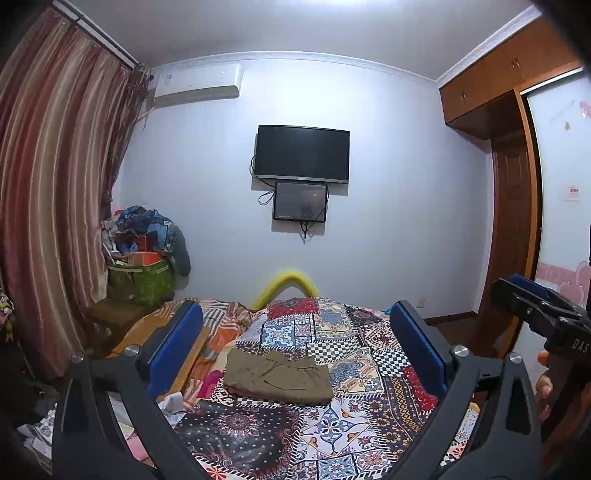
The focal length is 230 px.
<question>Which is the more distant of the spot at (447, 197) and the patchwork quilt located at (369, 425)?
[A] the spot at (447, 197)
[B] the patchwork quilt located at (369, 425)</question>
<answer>A</answer>
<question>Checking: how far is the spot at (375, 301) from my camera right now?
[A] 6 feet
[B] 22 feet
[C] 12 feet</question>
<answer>A</answer>
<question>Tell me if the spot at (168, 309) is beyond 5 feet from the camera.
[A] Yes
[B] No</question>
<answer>B</answer>
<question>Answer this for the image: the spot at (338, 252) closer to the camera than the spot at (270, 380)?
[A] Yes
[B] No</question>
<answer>B</answer>
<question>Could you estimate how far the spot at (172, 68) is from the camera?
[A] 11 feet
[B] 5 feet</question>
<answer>B</answer>
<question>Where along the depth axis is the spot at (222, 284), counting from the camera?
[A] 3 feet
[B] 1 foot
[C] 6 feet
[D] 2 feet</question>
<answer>C</answer>
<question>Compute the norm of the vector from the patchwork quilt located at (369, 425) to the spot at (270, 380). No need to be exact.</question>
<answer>1 foot.</answer>
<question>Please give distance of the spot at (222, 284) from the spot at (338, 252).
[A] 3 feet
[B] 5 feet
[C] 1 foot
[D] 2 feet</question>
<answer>A</answer>
